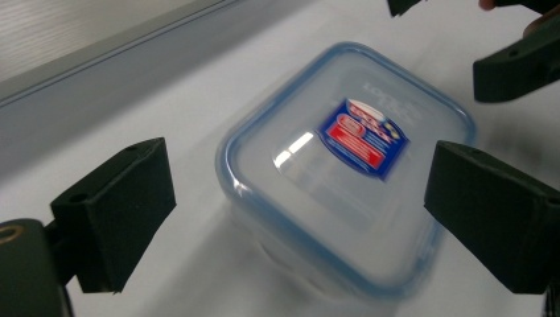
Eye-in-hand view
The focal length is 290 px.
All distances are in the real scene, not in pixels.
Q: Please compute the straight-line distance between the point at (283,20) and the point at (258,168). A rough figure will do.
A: approx. 19 centimetres
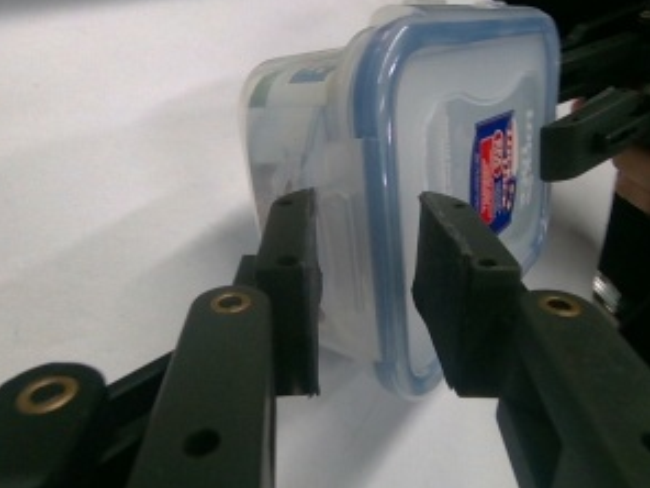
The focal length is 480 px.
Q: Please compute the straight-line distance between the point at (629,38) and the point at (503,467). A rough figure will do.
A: approx. 19 centimetres
